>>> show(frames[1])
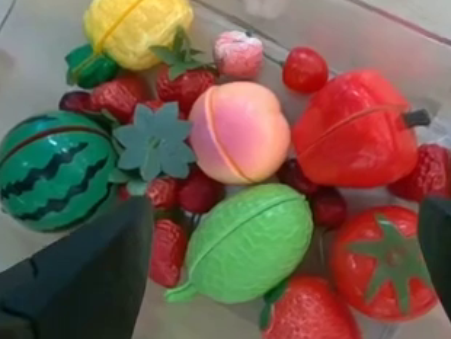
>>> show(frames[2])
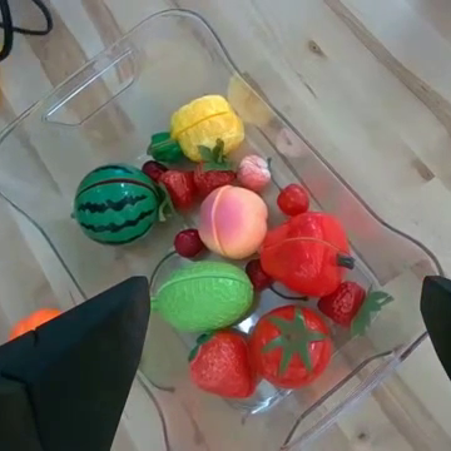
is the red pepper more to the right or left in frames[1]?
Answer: Right.
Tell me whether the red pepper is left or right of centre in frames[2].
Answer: Right.
